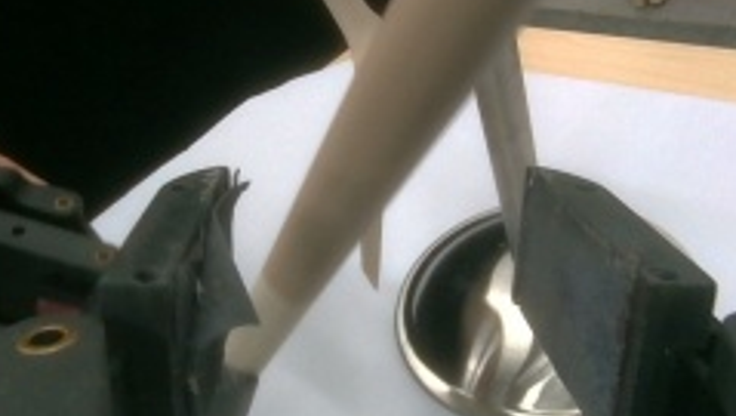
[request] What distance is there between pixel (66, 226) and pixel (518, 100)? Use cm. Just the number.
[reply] 17.2
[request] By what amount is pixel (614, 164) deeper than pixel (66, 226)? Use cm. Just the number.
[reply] 22.2
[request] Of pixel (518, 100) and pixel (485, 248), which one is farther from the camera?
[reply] pixel (485, 248)
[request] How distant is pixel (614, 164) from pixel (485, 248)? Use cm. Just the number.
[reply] 10.1
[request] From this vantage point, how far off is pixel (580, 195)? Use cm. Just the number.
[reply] 9.1
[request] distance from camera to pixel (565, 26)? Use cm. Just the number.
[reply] 168.9
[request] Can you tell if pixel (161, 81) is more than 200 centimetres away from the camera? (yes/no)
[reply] no
